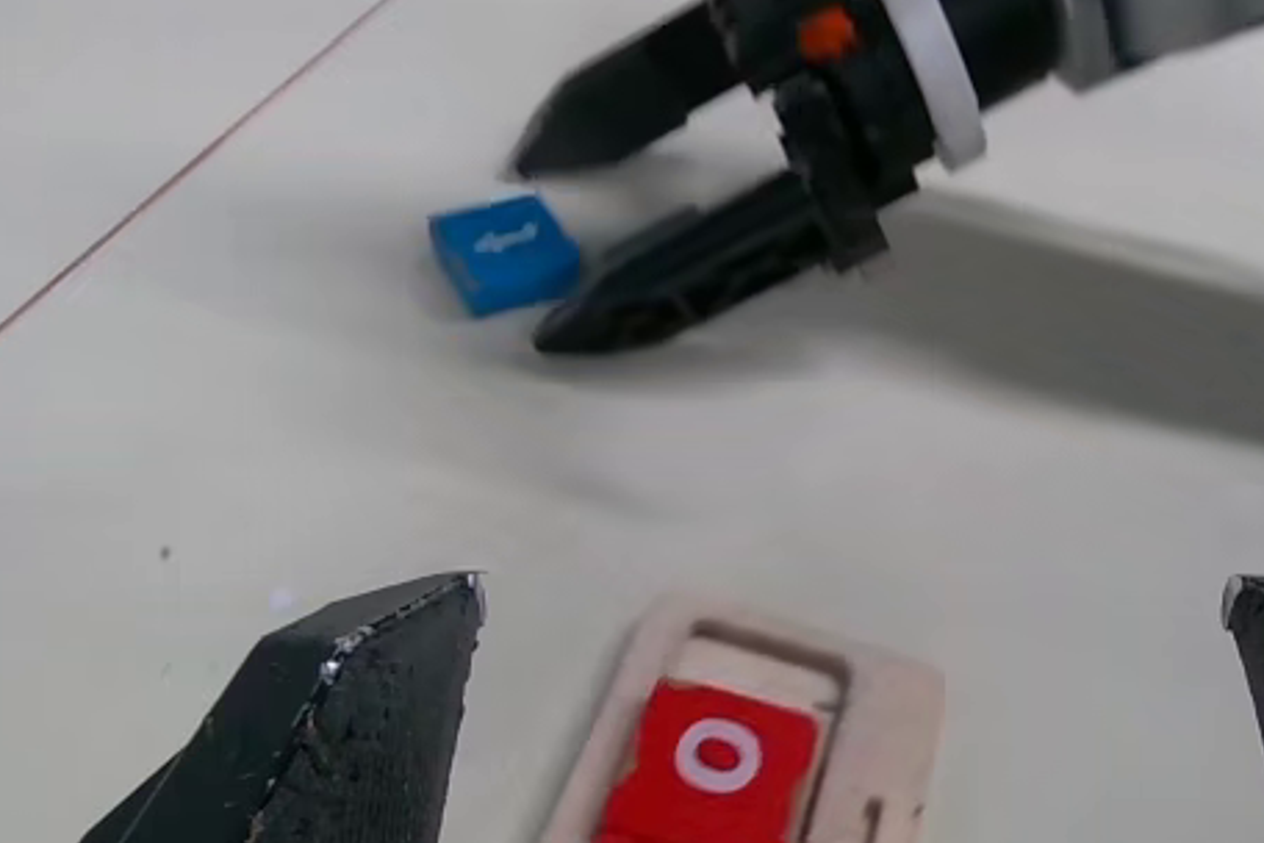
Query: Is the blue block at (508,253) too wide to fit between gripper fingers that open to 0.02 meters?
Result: yes
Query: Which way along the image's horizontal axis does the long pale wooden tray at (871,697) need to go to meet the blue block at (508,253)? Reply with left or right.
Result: left
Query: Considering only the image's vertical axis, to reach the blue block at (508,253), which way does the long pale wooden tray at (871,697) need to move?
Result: up
